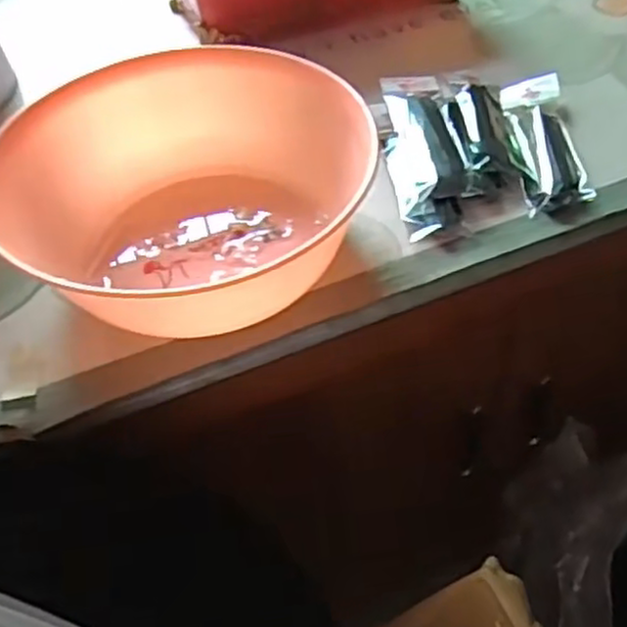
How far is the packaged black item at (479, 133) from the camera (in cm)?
57.9
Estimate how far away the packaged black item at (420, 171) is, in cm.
56.6
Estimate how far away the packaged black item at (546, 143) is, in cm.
58.3
